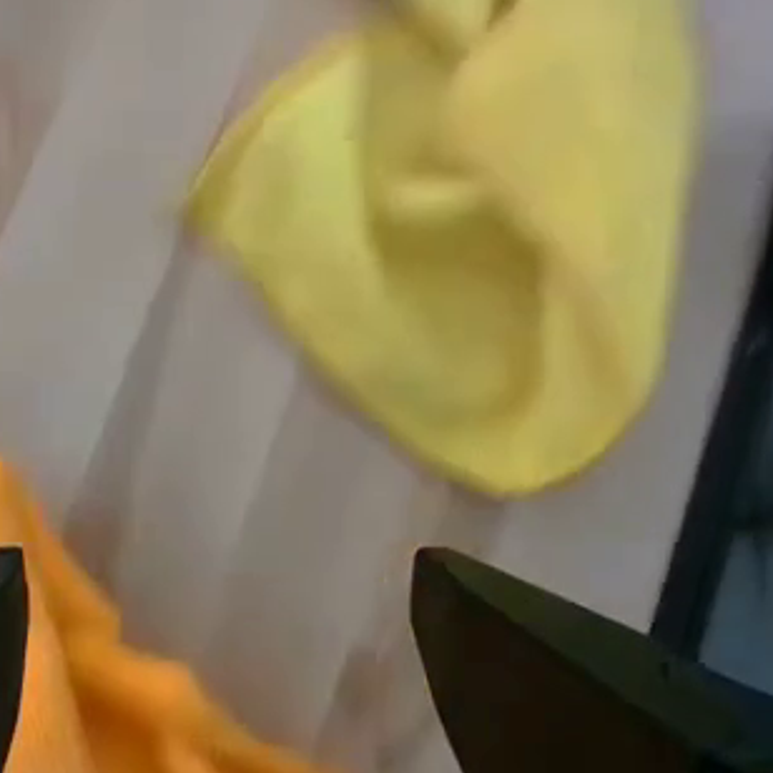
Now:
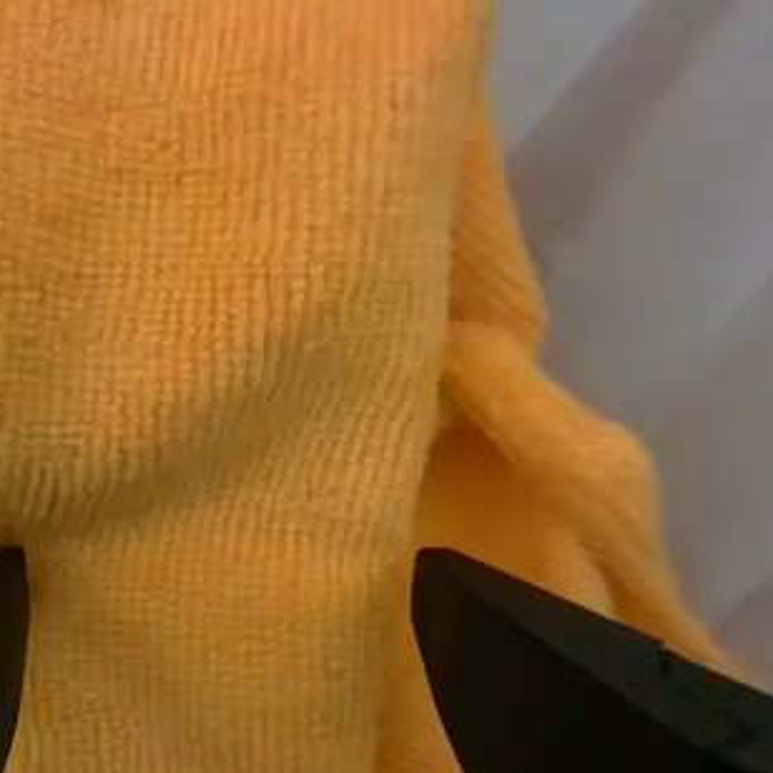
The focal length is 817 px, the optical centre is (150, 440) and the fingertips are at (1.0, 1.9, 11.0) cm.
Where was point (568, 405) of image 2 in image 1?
[142, 662]
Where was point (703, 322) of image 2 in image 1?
[213, 570]
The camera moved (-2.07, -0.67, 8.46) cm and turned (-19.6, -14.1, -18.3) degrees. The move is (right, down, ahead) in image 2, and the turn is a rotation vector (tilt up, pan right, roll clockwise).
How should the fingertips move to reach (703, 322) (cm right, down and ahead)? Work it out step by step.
Match in image 1: (213, 570)
Lens distortion: small
Corrected for the turn = (213, 570) rotated by (19.6, 14.1, 18.3) degrees = (421, 338)
Parallax in x = 421 - 703 = -282 px
Pixels from centre = 421 - 150 = 271 px
Depth = (focal length * move right - pixels from centre * move ahead) / parallax = (817 * (-2.07) - 271 * 8.46) / (-282) = (-1691.19 - 2292.66) / (-282) = -3983.85 / (-282) = 14.1 cm
Right of the camera: about 9.7 cm
Down from the camera: about -2.1 cm
Offset = (right, down, depth) - fingertips = (9.7, -2.1, 14.1) - (1.0, 1.9, 11.0) = (8.7, -4.0, 3.1) cm
Between the fingers? no
